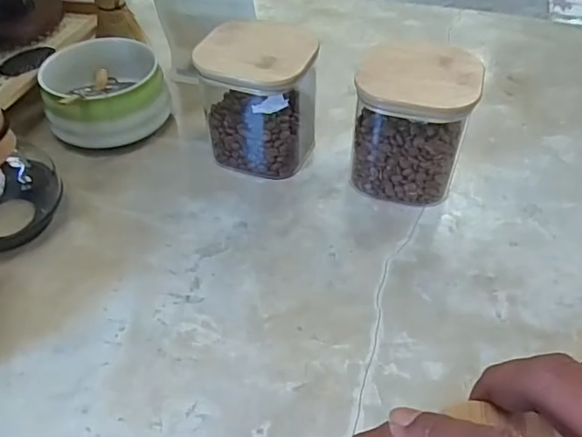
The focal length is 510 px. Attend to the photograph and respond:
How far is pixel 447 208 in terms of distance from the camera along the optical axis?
0.471 metres

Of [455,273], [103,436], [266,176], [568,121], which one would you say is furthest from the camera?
[568,121]

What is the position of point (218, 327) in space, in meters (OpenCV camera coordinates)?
(-0.055, 0.082, 0.386)

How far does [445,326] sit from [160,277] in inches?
9.02

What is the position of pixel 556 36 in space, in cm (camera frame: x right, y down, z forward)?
(36.6, -25.1, 70.2)

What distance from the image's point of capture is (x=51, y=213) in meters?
0.450

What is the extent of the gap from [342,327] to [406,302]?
56 millimetres

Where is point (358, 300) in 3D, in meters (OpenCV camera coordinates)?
(0.053, 0.064, 0.401)

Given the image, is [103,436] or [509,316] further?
[509,316]

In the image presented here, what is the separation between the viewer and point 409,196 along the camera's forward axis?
1.538ft

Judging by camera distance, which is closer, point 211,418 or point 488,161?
point 211,418

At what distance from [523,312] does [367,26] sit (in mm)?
480

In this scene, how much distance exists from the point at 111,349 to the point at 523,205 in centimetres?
37.8

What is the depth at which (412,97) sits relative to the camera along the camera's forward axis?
40.3 centimetres

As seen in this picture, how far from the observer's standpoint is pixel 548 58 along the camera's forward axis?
655 mm

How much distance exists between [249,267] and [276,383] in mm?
105

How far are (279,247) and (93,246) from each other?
6.43 inches

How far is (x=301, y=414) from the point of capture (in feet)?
1.109

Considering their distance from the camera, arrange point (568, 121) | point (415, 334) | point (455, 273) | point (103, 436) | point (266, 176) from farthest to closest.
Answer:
point (568, 121) → point (266, 176) → point (455, 273) → point (415, 334) → point (103, 436)

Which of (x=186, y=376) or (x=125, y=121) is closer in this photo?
(x=186, y=376)

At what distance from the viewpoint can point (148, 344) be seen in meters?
0.376

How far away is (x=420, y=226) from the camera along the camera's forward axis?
0.456m

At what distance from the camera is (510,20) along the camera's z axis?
2.406ft
